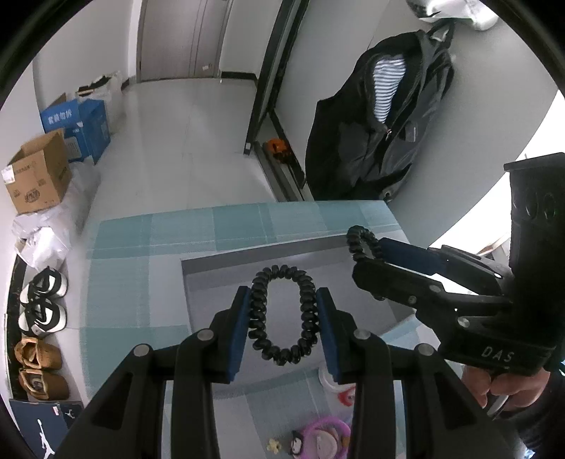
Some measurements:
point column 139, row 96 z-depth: 1176mm
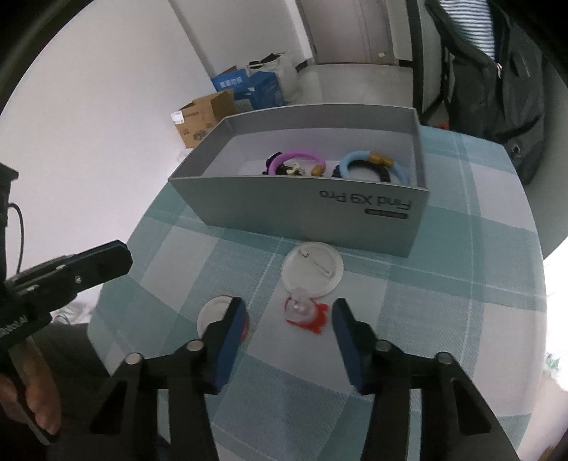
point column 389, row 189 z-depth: 91mm
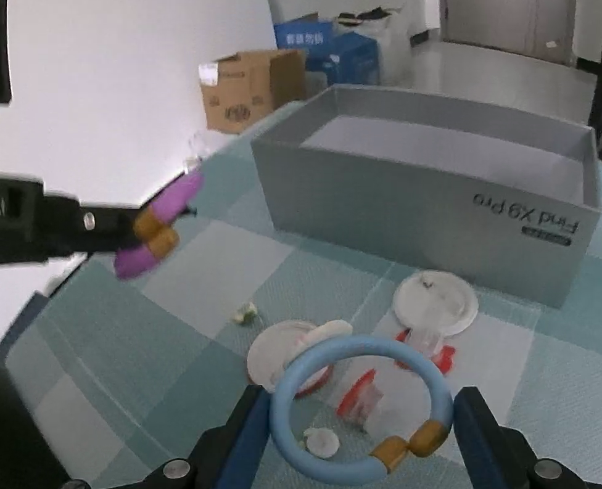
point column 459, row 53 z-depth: 1859mm
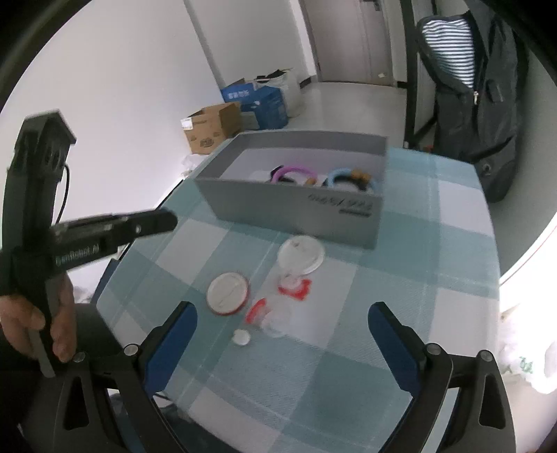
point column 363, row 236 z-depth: 168mm
